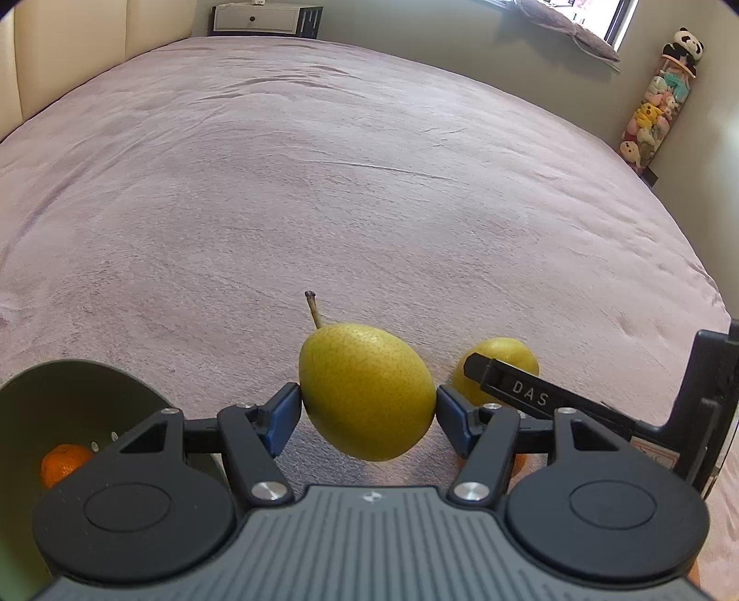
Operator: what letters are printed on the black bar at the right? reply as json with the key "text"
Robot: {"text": "DAS"}
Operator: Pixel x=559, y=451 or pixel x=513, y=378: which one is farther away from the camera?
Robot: pixel x=513, y=378
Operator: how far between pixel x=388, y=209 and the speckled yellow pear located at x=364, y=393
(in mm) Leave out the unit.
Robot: 309
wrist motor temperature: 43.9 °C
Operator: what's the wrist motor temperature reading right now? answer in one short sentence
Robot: the wrist motor is at 43.9 °c.
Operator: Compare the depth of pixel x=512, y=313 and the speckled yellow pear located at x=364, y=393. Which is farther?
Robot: pixel x=512, y=313
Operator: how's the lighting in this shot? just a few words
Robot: soft, fairly even indoor light
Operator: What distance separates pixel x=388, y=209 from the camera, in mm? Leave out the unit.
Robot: 396
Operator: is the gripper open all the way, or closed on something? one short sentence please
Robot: it's closed on a yellow-green fruit, held between its two jaws.
